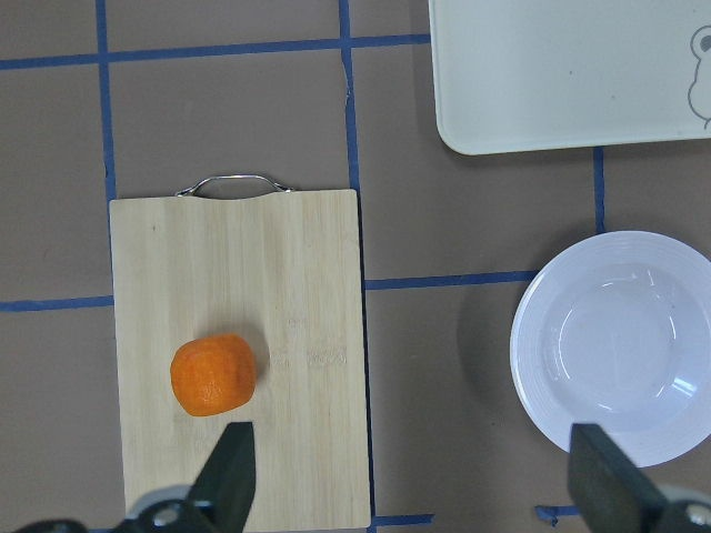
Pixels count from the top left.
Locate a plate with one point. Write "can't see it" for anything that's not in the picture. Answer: (617, 347)
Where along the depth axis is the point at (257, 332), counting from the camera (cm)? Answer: Approx. 51.2 cm.
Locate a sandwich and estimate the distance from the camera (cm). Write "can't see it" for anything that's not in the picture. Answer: can't see it
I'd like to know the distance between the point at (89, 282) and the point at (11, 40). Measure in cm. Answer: Approx. 25.6 cm.
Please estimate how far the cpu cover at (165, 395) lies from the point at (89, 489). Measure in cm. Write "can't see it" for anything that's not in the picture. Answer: can't see it
